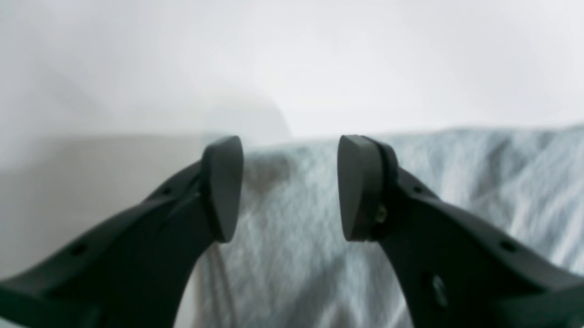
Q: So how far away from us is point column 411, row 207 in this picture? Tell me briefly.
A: About 7.5 centimeters.
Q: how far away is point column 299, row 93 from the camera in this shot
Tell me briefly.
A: Close to 14.9 centimeters.
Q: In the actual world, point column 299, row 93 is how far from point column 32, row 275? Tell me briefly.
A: About 13.2 centimeters, straight-line.
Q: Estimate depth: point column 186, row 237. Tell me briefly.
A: About 7.9 centimeters.
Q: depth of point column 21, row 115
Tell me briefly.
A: Estimated at 12.9 centimeters.
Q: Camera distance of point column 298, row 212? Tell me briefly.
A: 14.7 centimeters or so.
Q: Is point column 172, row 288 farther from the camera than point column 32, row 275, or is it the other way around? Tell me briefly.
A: Probably point column 172, row 288.
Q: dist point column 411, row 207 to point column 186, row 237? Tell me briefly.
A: It's about 7.1 centimeters.
